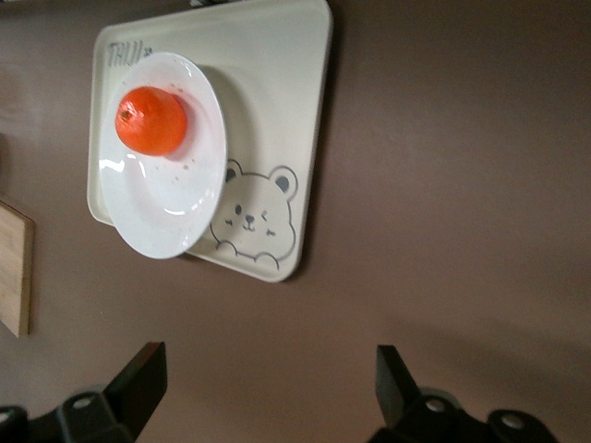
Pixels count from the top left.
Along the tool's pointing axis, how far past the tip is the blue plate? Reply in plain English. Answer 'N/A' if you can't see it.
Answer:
N/A
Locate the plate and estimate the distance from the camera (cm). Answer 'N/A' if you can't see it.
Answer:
<171, 217>, 44.0 cm
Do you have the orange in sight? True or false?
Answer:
True.
